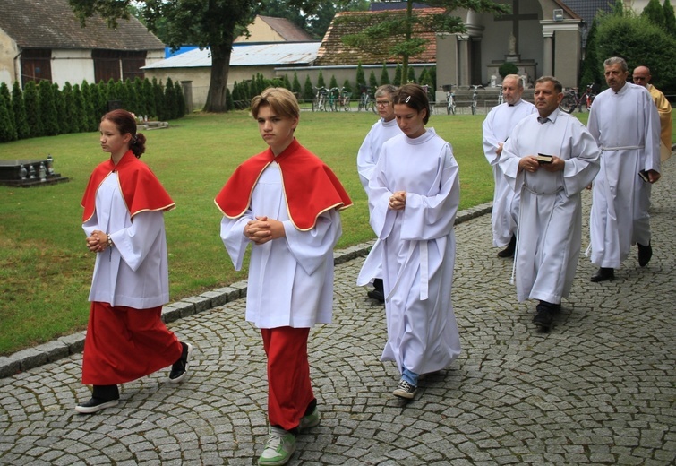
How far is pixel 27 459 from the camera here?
4961mm

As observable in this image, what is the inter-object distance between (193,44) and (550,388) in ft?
113

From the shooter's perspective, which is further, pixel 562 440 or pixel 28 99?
pixel 28 99

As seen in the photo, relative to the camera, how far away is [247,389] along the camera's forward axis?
6.01m

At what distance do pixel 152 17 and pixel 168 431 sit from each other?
34.7m

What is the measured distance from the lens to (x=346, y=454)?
4891mm

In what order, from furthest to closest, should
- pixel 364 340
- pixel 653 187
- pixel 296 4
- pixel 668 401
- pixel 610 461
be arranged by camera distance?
pixel 296 4
pixel 653 187
pixel 364 340
pixel 668 401
pixel 610 461

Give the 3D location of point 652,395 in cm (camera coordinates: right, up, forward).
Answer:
(208, -108, 566)

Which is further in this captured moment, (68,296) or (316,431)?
(68,296)

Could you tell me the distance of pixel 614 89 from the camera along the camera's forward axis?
952cm

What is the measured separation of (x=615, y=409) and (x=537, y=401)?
1.60 ft

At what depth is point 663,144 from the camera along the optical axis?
12.2m

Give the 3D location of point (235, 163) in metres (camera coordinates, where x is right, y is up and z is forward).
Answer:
(-2.45, 1.65, 20.31)

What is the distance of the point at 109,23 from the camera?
37.5 metres

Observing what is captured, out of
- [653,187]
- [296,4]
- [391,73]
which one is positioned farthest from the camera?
[391,73]

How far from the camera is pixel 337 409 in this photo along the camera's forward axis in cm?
561

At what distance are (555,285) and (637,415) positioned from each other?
2169 millimetres

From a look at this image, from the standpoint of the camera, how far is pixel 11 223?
12.3 meters

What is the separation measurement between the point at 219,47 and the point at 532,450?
36.4 m

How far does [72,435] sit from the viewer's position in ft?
17.3

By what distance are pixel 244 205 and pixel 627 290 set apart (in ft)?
16.5

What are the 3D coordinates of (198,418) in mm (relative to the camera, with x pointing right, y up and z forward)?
(-896, -1192, 5488)

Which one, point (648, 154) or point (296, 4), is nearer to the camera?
point (648, 154)
